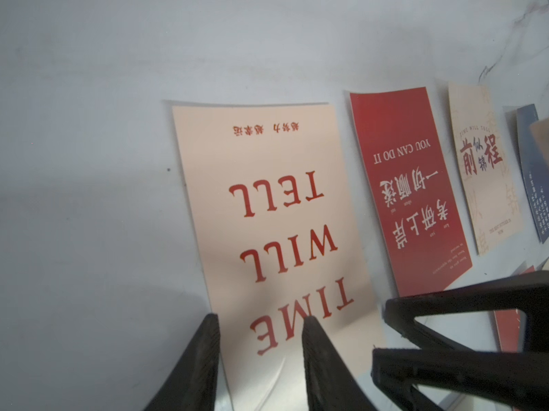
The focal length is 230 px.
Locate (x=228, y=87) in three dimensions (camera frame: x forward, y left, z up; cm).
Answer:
(11.2, 2.3, 5.4)

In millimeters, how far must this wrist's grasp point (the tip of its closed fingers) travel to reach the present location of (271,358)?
23

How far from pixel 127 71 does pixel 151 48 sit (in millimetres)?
15

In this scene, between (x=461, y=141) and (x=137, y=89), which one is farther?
(x=461, y=141)

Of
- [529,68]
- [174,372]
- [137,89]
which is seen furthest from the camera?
[529,68]

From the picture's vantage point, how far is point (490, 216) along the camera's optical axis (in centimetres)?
22.0

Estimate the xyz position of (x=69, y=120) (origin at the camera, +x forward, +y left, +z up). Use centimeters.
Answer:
(8.2, 7.5, 2.9)

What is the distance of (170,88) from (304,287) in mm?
110

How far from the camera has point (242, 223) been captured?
0.357 ft

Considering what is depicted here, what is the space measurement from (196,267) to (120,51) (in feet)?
0.292

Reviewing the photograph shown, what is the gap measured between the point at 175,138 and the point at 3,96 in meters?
0.054

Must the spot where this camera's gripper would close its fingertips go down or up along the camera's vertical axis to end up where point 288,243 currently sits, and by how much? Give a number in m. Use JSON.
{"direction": "up", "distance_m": 0.030}

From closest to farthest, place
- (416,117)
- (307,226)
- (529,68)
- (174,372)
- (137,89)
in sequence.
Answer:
(174,372), (137,89), (307,226), (416,117), (529,68)

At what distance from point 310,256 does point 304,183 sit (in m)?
0.037

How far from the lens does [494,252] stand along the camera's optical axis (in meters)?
0.217

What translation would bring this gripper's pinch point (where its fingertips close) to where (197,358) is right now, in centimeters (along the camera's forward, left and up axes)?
(-2.5, 2.1, 0.5)

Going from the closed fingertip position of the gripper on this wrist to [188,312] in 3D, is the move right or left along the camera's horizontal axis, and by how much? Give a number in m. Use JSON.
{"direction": "left", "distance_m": 0.033}

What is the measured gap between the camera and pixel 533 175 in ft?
0.911

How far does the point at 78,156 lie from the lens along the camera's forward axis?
0.269ft

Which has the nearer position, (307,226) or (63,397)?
(63,397)

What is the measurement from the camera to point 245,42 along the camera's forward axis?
4.68 inches

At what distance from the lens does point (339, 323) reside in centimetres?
12.9

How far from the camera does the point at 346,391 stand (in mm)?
62

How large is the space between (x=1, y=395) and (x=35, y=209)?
0.175 feet

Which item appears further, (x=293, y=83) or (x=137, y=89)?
(x=293, y=83)

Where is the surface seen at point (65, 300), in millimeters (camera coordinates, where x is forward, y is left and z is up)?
(77, 72, -30)

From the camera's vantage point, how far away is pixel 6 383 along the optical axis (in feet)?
0.226
